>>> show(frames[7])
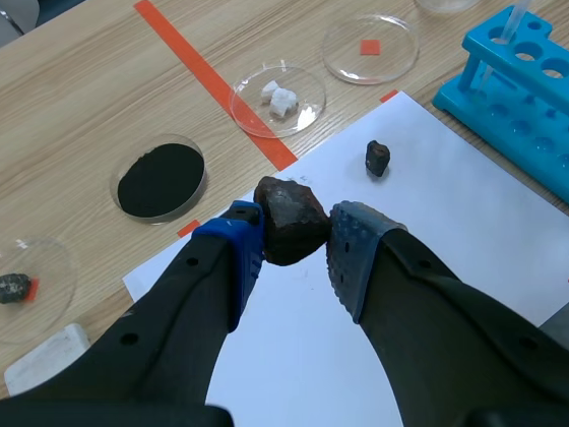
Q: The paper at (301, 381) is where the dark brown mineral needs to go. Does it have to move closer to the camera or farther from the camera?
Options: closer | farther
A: farther
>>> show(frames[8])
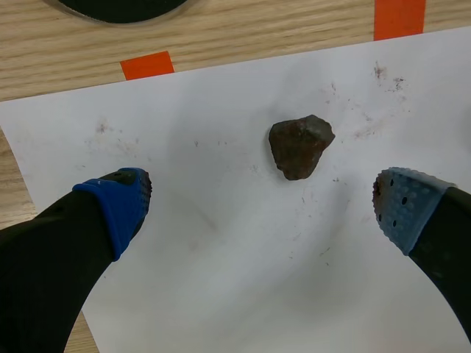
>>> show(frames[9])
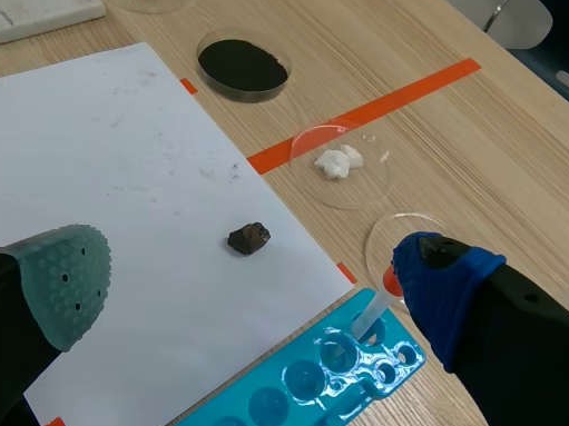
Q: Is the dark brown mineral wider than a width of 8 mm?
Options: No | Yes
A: Yes
